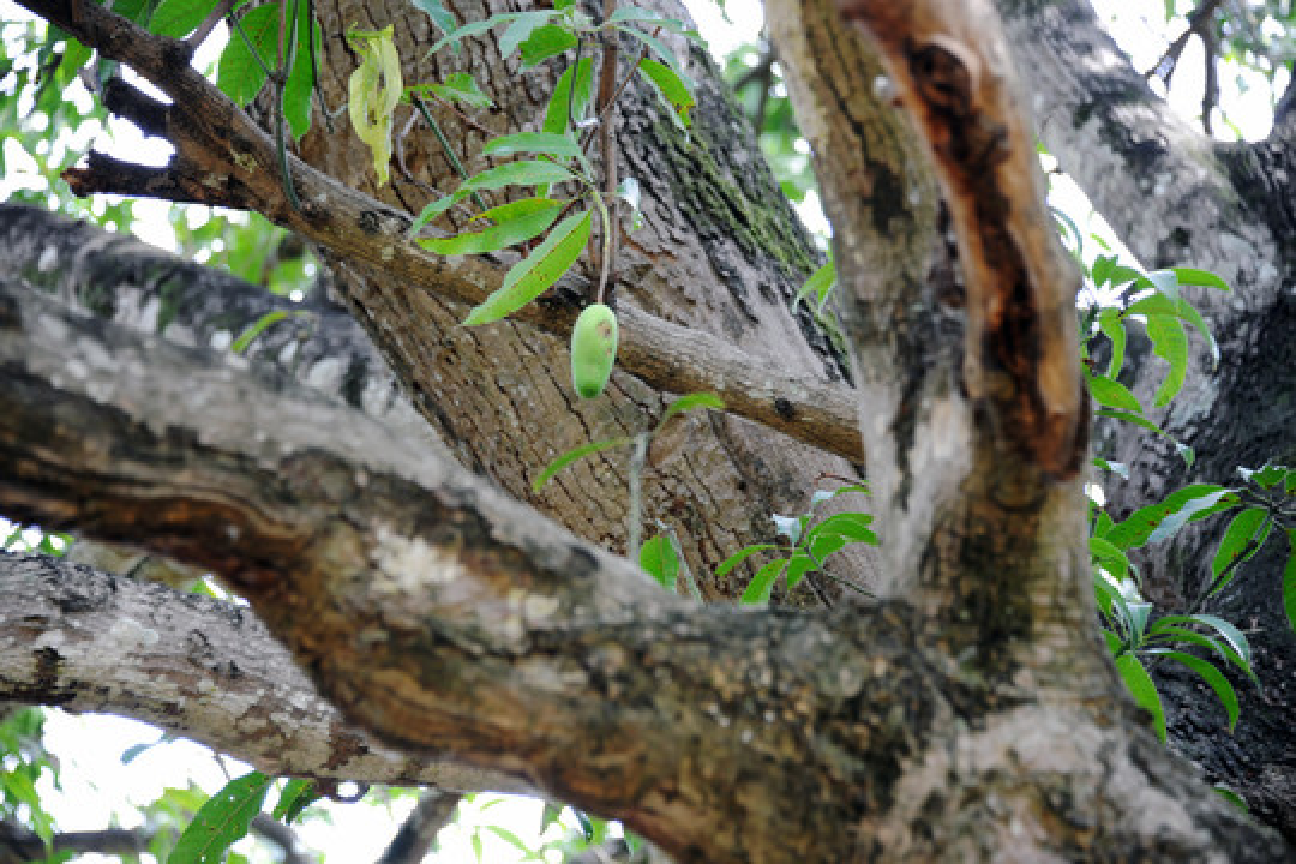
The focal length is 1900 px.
Does the unripe mango stretch wider than 0.05 m? -> no
The unripe mango is bigger or the green leaf near column 495, row 183 is bigger? -> the green leaf
